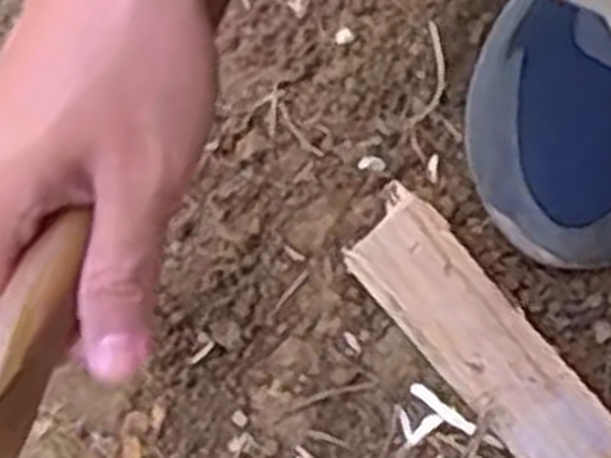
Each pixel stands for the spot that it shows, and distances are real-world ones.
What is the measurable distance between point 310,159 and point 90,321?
0.641 feet

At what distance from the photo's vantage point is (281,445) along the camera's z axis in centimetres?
45.4

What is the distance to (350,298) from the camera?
0.477 metres

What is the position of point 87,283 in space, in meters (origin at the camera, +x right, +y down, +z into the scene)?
(-0.064, 0.016, 0.331)

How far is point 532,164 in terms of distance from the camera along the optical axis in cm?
44.9

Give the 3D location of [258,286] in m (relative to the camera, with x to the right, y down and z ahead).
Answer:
(-0.020, 0.025, 0.491)

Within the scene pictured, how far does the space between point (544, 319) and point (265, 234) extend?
0.124 metres

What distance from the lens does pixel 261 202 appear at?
50.5 centimetres

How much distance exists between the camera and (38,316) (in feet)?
1.072

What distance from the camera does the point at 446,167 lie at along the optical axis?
49.3 cm

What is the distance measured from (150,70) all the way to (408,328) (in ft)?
0.573

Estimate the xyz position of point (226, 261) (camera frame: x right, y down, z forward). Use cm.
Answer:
(-3.5, 1.5, 49.7)

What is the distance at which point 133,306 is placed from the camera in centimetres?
33.2

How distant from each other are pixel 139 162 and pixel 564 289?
0.693ft

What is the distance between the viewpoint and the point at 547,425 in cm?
43.3

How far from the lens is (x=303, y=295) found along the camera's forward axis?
1.583 ft
